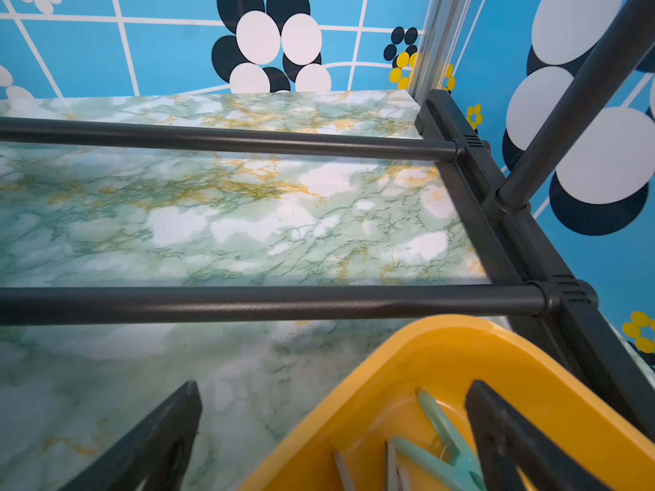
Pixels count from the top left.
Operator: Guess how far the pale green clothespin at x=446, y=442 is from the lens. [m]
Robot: 0.147 m.
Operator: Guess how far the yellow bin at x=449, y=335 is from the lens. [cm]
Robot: 12.8 cm.
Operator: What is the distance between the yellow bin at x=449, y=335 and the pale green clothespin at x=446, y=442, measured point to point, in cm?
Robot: 6.1 cm.
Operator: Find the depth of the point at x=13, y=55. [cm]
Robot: 30.9 cm.
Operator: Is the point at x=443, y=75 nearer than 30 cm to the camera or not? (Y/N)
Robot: N.
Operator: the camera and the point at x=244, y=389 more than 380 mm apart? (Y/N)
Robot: N.
